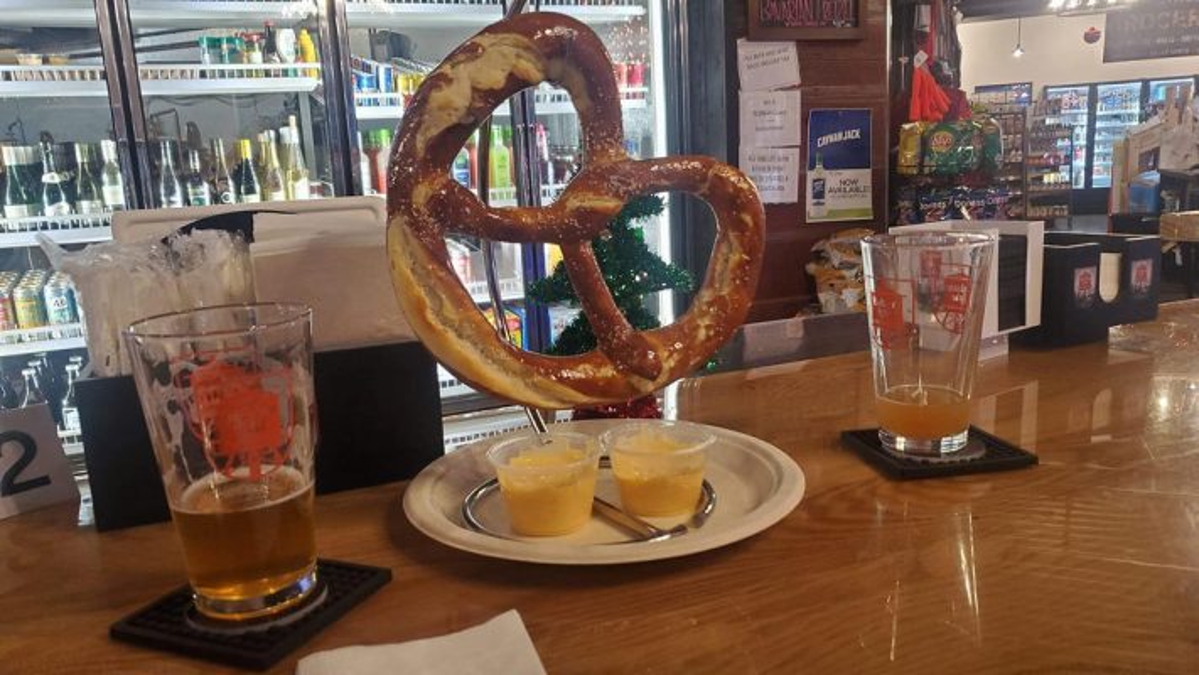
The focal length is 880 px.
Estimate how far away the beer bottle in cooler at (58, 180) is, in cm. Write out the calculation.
Endpoints: (49, 141), (59, 216)
Physical size ≈ 24.6 cm
Size in the image = sqrt((59 - 49)^2 + (216 - 141)^2) = 76 px
Distance = focal length * physical size / size in the image = 880 * 24.6 / 76 = 284.8 cm
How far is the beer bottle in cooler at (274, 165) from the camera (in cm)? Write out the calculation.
Endpoints: (268, 130), (277, 201)
Physical size ≈ 24.7 cm
Size in the image = sqrt((277 - 268)^2 + (201 - 130)^2) = 72 px
Distance = focal length * physical size / size in the image = 880 * 24.7 / 72 = 301.9 cm
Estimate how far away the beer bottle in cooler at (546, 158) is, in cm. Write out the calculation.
Endpoints: (541, 123), (549, 185)
Physical size ≈ 23.5 cm
Size in the image = sqrt((549 - 541)^2 + (185 - 123)^2) = 63 px
Distance = focal length * physical size / size in the image = 880 * 23.5 / 63 = 328.3 cm
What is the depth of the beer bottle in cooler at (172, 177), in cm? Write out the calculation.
Endpoints: (167, 139), (173, 207)
Physical size ≈ 22.4 cm
Size in the image = sqrt((173 - 167)^2 + (207 - 139)^2) = 68 px
Distance = focal length * physical size / size in the image = 880 * 22.4 / 68 = 289.9 cm
